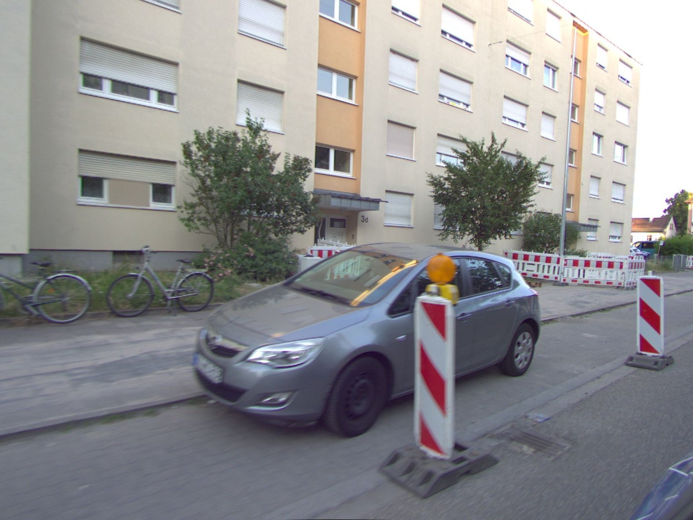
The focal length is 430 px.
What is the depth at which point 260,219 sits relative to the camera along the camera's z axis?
484 inches

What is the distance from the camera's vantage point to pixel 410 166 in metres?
18.2

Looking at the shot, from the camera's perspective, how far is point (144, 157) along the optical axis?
12.0 metres

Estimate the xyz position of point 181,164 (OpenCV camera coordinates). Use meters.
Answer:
(-4.83, -2.69, 12.43)

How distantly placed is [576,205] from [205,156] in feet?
83.1

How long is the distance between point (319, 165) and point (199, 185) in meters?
7.62

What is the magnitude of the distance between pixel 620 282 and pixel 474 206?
608cm

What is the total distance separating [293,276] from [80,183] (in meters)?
9.58

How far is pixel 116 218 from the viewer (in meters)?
11.5

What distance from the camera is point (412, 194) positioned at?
1853 cm

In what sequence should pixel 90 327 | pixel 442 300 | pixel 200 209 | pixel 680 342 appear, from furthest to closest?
pixel 200 209 → pixel 680 342 → pixel 90 327 → pixel 442 300

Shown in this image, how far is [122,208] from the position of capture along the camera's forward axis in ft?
38.0

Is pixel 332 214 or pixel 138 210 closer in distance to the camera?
pixel 138 210

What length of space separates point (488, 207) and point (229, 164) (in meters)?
9.29

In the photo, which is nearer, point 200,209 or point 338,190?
point 200,209

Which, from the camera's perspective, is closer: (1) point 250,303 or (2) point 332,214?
(1) point 250,303

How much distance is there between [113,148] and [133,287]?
19.7 ft

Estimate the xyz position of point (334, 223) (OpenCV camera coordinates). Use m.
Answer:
(-0.47, -1.37, 16.82)

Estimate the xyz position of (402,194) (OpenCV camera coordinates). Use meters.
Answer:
(2.36, -2.67, 18.20)

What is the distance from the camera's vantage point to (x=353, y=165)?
55.5ft

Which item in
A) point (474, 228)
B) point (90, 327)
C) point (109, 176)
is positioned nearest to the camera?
point (90, 327)

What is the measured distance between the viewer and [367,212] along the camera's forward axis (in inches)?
666

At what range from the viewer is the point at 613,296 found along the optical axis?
12.9 m
